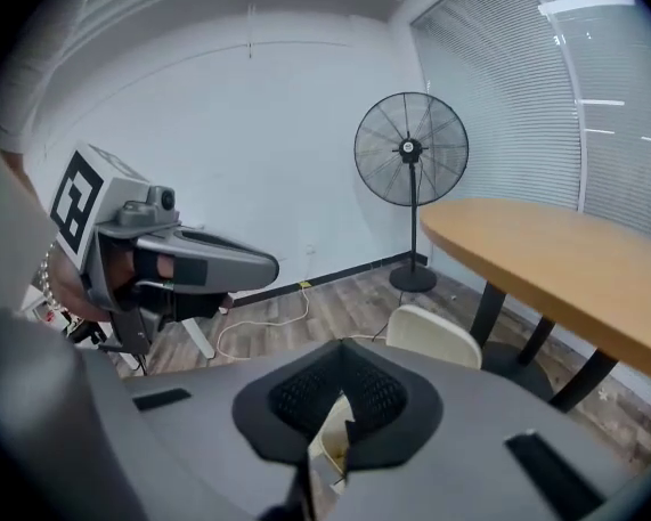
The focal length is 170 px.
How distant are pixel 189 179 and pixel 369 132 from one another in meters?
1.437

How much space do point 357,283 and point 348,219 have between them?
0.618 meters

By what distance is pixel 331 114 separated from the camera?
3.953 feet

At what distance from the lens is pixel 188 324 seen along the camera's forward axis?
92.6 cm

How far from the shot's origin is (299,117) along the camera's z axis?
116.8 centimetres

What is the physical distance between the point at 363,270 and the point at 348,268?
0.174 metres

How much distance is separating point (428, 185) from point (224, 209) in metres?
1.606

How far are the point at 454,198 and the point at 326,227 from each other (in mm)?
1164

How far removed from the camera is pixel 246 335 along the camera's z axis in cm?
121.3

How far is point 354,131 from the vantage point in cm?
129.9

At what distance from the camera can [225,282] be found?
0.398 ft

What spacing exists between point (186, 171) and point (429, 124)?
6.158 ft

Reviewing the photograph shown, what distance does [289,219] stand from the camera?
1449 millimetres

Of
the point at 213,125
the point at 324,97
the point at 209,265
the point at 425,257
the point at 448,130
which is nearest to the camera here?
the point at 209,265

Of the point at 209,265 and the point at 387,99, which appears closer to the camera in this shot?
the point at 209,265

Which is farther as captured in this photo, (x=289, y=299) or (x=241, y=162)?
(x=289, y=299)

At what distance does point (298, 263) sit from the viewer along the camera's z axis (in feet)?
5.277

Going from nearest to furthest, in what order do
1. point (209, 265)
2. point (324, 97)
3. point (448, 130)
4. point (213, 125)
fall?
point (209, 265) < point (448, 130) < point (213, 125) < point (324, 97)

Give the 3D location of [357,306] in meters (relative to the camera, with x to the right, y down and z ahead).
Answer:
(0.252, 0.366, 1.339)

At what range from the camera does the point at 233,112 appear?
102.6cm

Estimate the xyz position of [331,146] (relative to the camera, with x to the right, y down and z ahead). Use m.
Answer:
(0.037, -0.975, 1.310)

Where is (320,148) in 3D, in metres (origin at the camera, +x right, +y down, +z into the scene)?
(-0.050, -0.941, 1.301)

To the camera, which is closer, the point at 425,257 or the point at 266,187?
the point at 266,187
